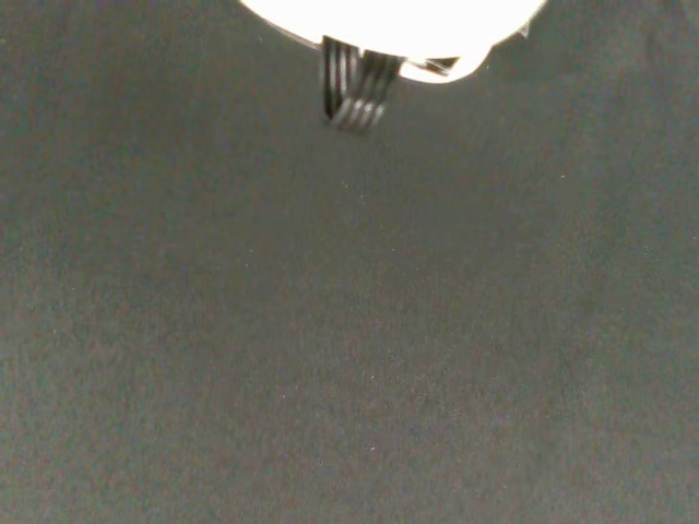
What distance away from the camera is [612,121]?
11.11 inches

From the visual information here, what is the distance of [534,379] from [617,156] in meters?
0.101

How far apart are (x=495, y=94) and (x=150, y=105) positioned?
0.143m

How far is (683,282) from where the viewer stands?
0.287m

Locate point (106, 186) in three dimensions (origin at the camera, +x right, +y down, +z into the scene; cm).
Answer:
(-10.2, -3.2, 27.9)

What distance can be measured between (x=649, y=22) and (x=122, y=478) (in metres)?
0.292

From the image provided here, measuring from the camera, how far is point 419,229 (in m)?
0.283

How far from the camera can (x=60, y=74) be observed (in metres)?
0.276

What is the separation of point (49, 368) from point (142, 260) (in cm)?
6.0

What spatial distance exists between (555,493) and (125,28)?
26.6 cm

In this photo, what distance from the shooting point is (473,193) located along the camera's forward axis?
0.283 m

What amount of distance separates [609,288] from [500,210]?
2.27 inches

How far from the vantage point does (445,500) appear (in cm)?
28.9

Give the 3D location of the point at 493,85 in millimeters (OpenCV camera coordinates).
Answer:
(59, -74, 280)

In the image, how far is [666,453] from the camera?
0.290 metres

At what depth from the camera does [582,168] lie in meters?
0.283

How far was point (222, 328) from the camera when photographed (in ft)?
0.929

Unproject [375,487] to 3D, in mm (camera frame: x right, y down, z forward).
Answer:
(10, 97, 288)
